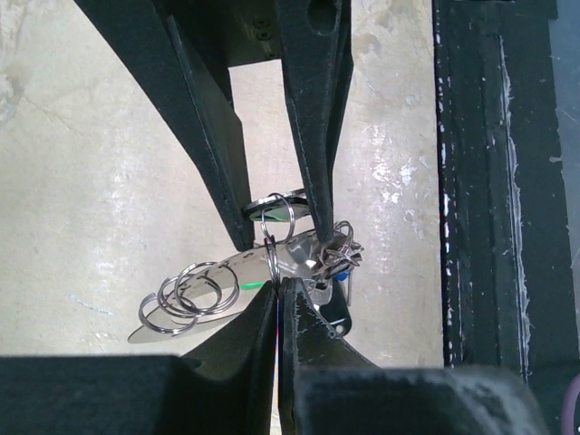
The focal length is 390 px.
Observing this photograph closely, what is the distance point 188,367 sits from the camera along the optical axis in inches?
1.57

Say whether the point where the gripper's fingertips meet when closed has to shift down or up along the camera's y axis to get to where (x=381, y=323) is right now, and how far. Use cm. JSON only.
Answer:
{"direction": "down", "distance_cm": 5.8}

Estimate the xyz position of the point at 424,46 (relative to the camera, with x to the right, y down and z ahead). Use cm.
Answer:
(12.5, -15.9, 35.7)

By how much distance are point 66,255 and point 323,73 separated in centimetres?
26.6

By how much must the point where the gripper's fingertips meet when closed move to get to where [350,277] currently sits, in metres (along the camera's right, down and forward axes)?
(0.049, 0.022, 0.158)

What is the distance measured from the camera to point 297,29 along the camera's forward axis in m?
0.10

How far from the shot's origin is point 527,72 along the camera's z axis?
353 millimetres

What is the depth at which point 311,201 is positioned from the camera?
132 mm

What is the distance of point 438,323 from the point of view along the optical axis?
30.7 centimetres

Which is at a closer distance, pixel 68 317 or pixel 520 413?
pixel 520 413

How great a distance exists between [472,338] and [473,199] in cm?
11.5

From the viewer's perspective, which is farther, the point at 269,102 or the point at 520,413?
the point at 269,102

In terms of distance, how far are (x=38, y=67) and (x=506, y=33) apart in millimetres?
414

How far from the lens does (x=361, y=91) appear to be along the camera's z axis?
34.2 centimetres

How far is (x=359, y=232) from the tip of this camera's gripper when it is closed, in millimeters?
179

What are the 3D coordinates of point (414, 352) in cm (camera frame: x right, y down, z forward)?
(9.8, 10.6, 30.0)

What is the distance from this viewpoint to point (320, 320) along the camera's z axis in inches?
4.06

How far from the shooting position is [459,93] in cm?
34.6

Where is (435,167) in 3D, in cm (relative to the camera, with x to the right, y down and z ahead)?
(12.7, -4.4, 33.4)

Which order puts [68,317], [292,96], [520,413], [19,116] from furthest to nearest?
[19,116], [68,317], [292,96], [520,413]

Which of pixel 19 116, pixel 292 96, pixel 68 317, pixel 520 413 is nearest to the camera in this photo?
pixel 520 413

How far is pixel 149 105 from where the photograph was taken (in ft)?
1.06

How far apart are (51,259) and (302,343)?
0.27m

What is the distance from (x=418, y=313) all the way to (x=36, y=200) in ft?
1.01

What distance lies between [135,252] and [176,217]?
0.04 meters

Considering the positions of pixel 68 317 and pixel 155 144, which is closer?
pixel 68 317

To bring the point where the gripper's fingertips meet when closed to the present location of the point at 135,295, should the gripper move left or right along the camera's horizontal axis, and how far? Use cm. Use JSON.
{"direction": "left", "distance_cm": 11.3}
